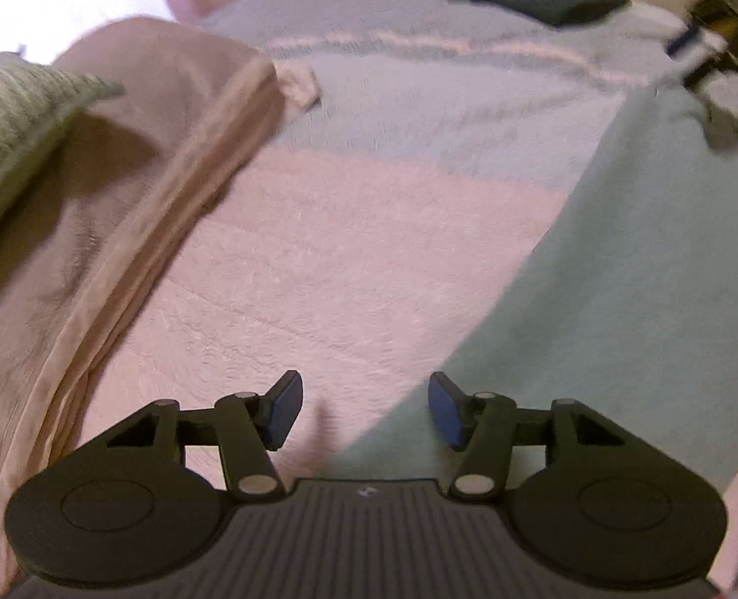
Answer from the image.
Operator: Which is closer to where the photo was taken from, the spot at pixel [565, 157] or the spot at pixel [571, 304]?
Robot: Looks like the spot at pixel [571, 304].
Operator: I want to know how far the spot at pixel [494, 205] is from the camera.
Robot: Estimated at 268 mm.
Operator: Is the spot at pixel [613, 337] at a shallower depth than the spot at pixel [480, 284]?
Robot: Yes
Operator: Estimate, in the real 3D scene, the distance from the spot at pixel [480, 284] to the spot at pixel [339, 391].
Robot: 115 mm
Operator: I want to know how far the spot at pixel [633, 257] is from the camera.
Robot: Looks like 193 mm.
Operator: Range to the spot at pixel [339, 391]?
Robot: Estimated at 223 mm.
